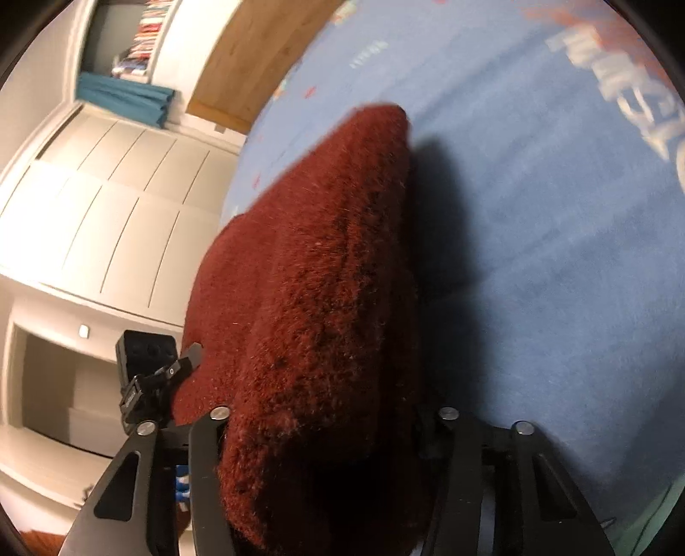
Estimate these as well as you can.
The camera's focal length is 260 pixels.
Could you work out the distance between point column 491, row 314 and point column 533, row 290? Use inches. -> 1.0 inches
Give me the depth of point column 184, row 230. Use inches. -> 55.8 inches
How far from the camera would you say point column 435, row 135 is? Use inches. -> 6.6 inches
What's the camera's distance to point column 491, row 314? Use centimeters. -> 11.2 centimeters
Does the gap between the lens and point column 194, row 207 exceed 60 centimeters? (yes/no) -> yes
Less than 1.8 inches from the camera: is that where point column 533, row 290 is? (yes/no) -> no
